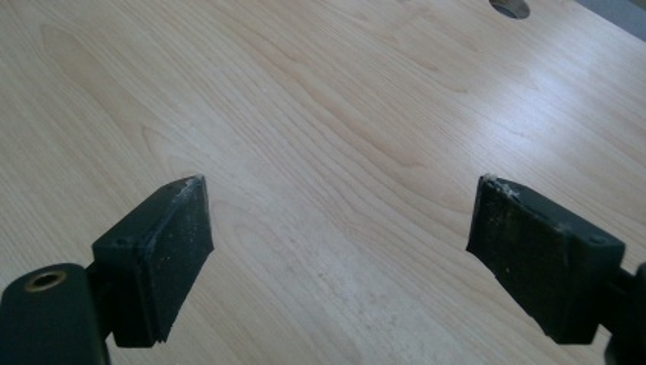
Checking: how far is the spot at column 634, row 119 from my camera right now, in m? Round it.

0.33 m

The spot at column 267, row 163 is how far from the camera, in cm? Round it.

25 cm

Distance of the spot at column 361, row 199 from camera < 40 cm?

yes

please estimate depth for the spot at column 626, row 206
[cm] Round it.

27 cm

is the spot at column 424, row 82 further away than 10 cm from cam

yes

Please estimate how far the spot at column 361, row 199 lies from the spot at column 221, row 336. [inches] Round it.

5 in

